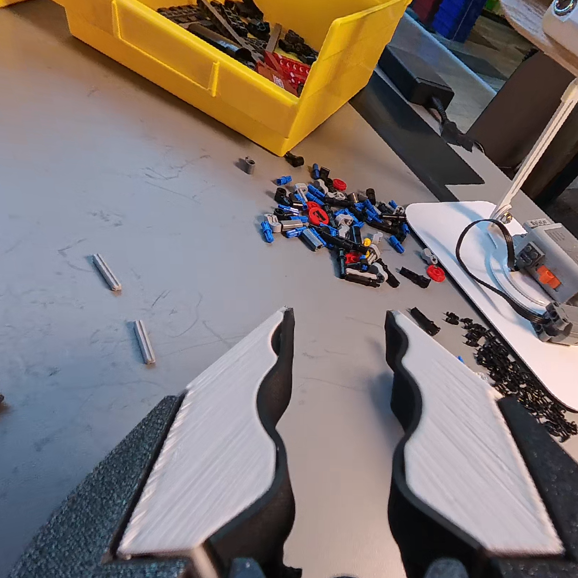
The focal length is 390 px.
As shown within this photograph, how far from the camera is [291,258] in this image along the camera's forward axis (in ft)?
0.888

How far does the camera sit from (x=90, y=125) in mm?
304

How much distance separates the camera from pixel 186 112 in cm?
35.4

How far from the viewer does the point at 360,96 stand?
1.687 ft

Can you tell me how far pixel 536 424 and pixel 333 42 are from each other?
0.293 m

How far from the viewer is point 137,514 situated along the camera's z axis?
0.217ft

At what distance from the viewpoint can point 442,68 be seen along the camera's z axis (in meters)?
3.647

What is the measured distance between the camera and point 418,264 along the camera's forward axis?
0.310 metres

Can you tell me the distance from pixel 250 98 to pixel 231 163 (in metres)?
0.046

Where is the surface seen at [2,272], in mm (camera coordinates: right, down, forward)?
(-127, -4, 205)

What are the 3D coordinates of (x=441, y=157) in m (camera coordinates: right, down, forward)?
(0.186, -0.150, 0.476)

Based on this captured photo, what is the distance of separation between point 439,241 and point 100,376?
0.275m

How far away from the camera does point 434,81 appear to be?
567 mm

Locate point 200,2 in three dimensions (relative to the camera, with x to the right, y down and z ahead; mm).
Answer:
(-80, -280, 473)

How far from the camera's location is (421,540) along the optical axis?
6.1 cm
